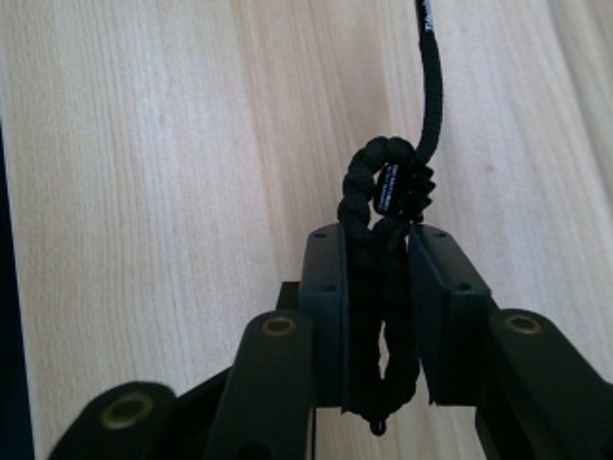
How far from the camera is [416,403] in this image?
0.427 ft

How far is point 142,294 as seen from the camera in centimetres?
13.8

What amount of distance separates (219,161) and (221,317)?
51 millimetres

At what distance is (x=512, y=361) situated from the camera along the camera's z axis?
58 mm

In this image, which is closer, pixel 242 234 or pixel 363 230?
pixel 363 230

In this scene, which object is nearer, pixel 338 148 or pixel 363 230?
pixel 363 230

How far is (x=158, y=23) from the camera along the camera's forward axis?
0.488 ft

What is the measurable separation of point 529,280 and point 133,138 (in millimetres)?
141

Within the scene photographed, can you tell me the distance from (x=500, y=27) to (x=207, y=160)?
0.375 feet

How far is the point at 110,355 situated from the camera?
136mm

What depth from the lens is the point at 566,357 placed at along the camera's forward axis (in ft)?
0.19

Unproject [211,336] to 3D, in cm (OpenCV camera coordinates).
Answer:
(-3.0, 3.4, 13.5)

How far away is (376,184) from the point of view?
0.321 feet

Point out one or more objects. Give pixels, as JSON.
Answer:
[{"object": "black braided cord", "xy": [387, 183]}]

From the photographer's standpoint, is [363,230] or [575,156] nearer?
[363,230]

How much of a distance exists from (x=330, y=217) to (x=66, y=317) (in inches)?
3.54

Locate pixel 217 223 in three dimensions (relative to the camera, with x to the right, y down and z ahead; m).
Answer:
(-0.029, -0.002, 0.140)

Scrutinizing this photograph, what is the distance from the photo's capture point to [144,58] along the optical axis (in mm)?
148
